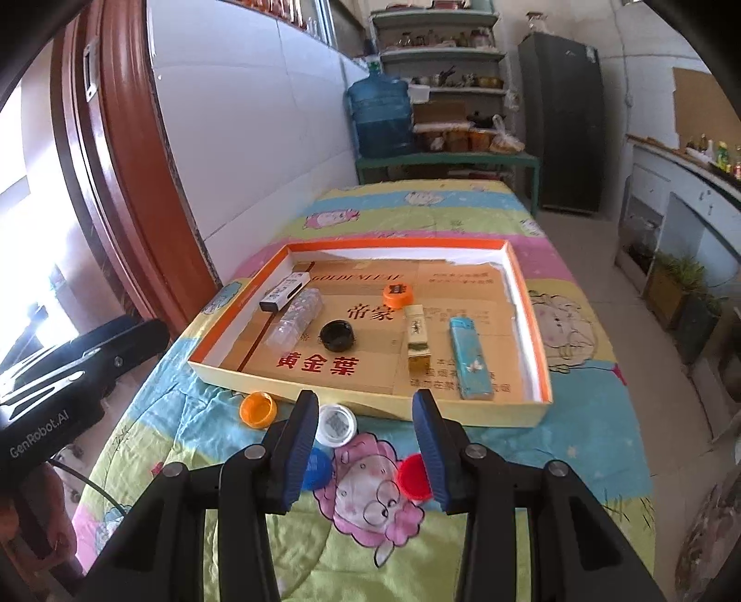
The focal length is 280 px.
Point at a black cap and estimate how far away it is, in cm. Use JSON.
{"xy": [338, 336], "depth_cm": 25.9}
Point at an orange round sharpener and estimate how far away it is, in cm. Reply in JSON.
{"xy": [398, 296], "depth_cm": 27.6}
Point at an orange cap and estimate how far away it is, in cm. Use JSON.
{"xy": [258, 409], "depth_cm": 21.4}
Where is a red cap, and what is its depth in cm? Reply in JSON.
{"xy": [415, 475], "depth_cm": 15.7}
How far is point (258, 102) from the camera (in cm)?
42.7
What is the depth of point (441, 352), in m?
0.235
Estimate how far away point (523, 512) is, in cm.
12.6
